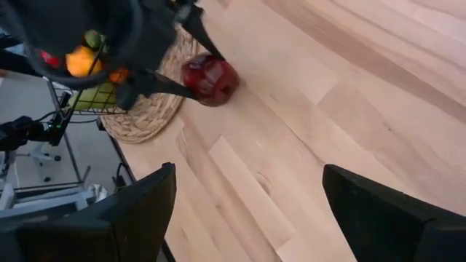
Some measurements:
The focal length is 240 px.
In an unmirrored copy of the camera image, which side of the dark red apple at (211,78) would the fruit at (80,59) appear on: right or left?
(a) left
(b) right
(a)
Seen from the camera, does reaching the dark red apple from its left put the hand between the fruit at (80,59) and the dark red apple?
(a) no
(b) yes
(b)
